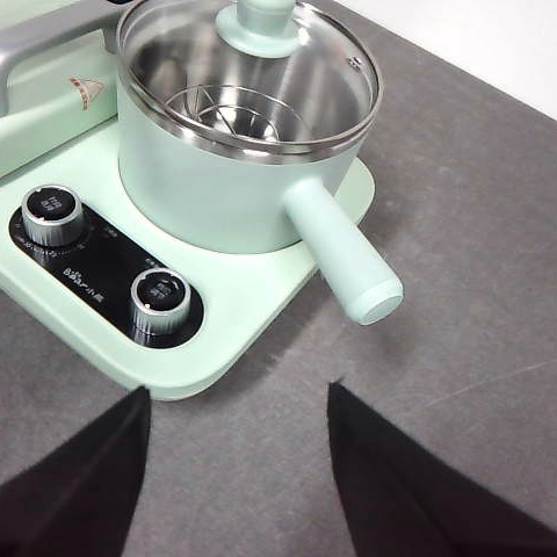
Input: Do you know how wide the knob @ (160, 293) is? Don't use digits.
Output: Three centimetres.
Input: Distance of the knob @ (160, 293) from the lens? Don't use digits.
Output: Twenty-nine centimetres.
